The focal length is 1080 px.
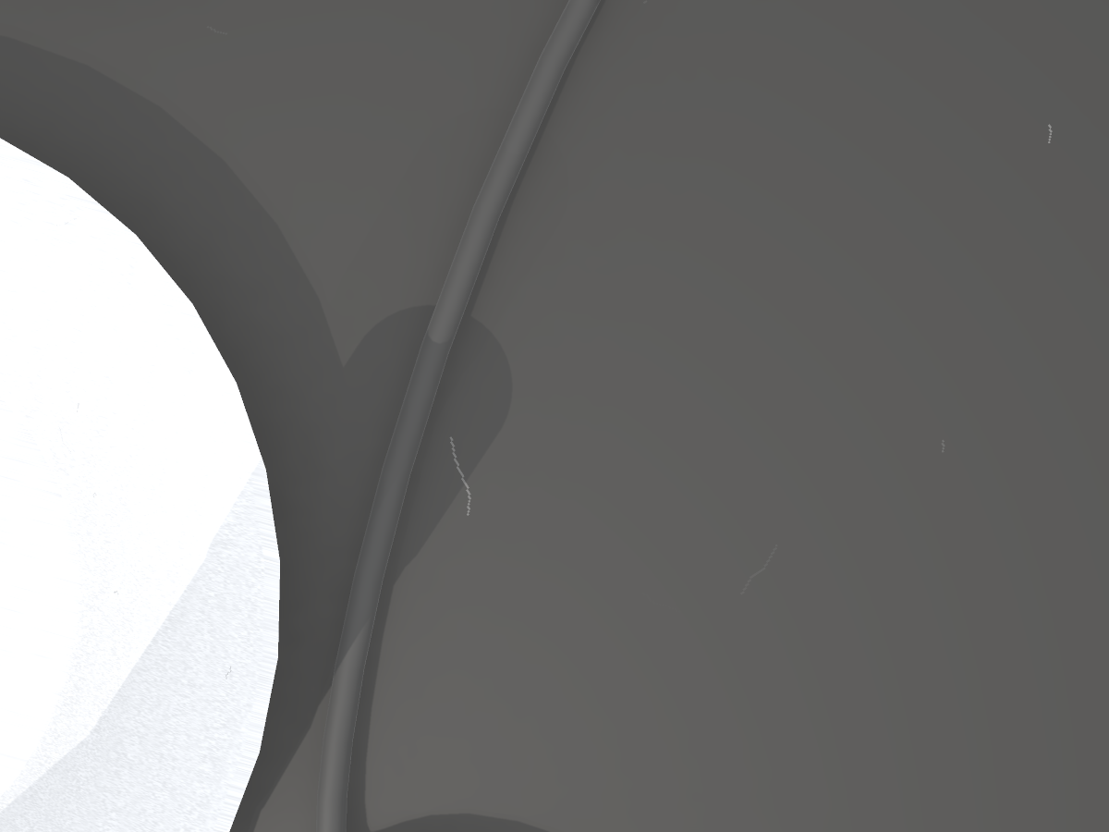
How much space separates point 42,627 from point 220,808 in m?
0.058

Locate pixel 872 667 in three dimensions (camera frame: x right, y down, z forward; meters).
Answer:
(0.071, 0.056, 0.240)

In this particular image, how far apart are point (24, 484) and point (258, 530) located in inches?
2.28

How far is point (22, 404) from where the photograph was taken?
24.0 centimetres

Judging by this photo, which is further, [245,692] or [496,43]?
[496,43]

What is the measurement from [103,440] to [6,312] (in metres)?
0.036

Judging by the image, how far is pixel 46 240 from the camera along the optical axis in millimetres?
233

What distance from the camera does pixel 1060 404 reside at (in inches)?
9.64

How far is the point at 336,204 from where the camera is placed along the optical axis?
24.9cm

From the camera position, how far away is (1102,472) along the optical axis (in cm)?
24.4

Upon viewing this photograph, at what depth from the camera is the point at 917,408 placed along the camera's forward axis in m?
0.245

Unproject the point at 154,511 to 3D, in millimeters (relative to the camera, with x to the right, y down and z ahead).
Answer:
(-86, 21, 232)

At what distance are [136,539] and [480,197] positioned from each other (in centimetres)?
10.6

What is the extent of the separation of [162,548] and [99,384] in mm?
38

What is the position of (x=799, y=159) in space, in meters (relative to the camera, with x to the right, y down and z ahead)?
(0.057, -0.059, 0.250)

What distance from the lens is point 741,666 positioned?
24.0 cm

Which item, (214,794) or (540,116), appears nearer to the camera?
(214,794)

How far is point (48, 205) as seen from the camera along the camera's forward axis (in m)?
0.232

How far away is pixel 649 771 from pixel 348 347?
116mm

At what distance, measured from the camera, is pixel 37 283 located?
23.5 cm
